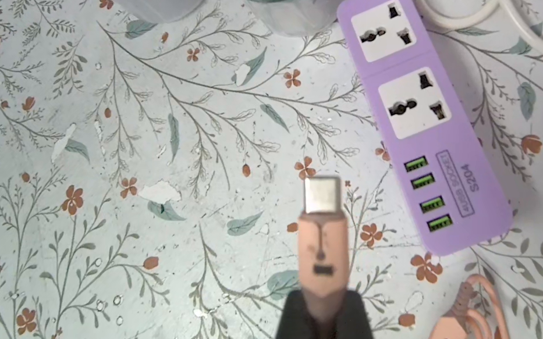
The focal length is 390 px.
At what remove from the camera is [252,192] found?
27.6 centimetres

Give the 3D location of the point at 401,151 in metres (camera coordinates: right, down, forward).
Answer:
(0.075, -0.010, 0.218)

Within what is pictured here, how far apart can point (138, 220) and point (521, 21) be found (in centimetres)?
28.8

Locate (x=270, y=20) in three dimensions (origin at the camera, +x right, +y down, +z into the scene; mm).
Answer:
(0, -96, 260)

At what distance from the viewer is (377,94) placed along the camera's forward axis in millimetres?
228

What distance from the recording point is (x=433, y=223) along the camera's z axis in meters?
0.208

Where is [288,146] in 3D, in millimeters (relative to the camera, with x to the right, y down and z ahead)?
(13, -16, 273)

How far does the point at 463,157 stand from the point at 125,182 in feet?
0.774

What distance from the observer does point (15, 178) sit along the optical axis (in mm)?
344

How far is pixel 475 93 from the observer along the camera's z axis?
9.28 inches

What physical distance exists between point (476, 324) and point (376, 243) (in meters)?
0.066

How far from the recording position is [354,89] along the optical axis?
264mm

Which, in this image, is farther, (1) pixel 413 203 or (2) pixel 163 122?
(2) pixel 163 122

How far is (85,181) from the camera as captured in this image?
1.056 ft

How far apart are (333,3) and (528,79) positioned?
0.443ft

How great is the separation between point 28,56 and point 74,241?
169 millimetres

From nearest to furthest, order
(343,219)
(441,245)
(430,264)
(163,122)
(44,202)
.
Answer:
(343,219)
(441,245)
(430,264)
(163,122)
(44,202)

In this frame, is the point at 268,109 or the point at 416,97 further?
the point at 268,109

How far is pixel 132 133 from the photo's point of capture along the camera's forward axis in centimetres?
31.6

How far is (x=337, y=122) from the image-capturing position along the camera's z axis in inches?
10.39

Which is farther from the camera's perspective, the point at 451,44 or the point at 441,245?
the point at 451,44

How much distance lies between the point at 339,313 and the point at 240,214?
19.0 centimetres

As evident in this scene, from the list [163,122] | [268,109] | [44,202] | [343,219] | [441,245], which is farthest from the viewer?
[44,202]
